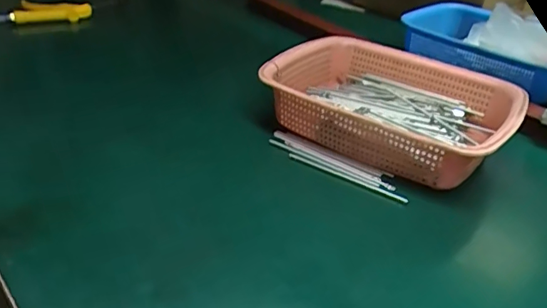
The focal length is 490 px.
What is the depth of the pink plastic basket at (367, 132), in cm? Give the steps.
Opposite edges: (257, 73), (504, 145)
Actual size: about 32.2 cm
Size in pixels = sqrt((504 - 257)^2 + (145 - 73)^2) = 257 px
Depth = focal length * actual size / size in pixels = 490 * 32.2 / 257 = 61.4 cm
